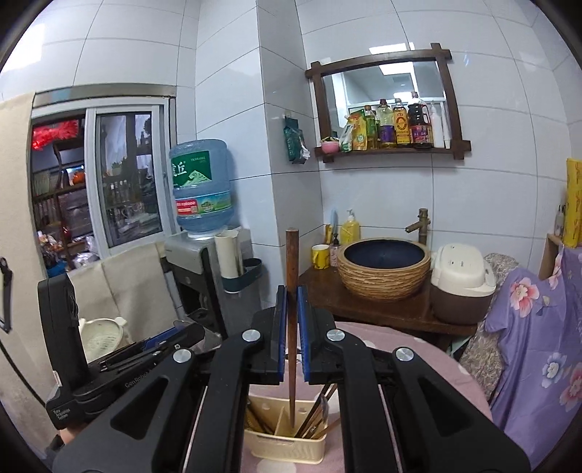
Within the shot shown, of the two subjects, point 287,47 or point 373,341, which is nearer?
point 373,341

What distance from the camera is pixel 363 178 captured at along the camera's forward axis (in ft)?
3.446

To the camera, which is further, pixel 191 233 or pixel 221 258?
pixel 191 233

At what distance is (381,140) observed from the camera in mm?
872

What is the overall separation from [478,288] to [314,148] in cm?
98.4

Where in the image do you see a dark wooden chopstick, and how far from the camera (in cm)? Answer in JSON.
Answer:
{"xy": [291, 262], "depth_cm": 11.7}

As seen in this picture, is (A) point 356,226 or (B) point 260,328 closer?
(B) point 260,328

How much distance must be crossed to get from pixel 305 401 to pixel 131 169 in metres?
1.163

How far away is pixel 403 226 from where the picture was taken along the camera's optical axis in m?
0.998

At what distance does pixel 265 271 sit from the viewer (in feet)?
3.363

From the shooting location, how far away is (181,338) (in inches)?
6.45

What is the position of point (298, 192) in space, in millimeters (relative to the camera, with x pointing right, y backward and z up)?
(31, -1024, 198)

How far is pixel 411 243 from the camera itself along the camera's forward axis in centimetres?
88.5

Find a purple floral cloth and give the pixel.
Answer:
(538, 328)

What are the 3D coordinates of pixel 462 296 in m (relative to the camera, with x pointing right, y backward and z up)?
(0.481, -0.478, -0.173)

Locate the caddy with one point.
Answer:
[287,444]

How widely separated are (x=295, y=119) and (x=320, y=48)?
0.536 m

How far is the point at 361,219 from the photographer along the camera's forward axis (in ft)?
3.655

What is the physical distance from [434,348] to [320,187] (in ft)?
3.116

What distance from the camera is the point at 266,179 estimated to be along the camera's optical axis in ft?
2.872
